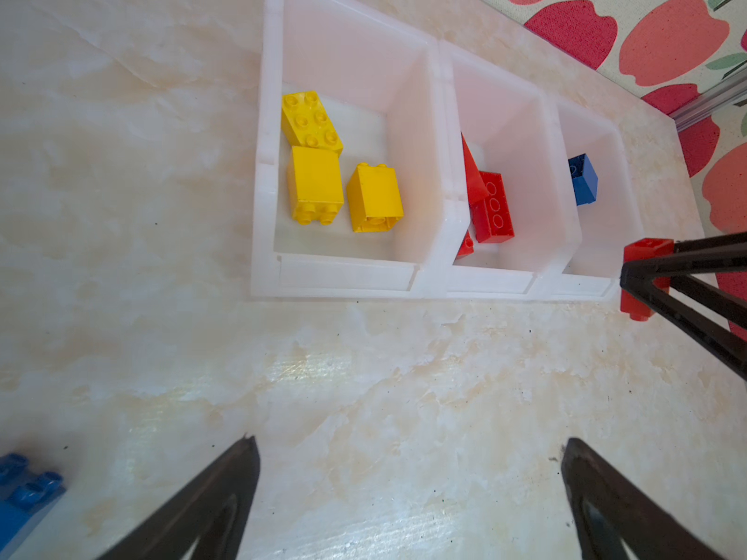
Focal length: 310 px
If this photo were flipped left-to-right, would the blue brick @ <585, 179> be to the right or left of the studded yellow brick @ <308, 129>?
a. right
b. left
b

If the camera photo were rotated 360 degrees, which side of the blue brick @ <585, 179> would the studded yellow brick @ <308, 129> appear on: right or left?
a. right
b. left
b

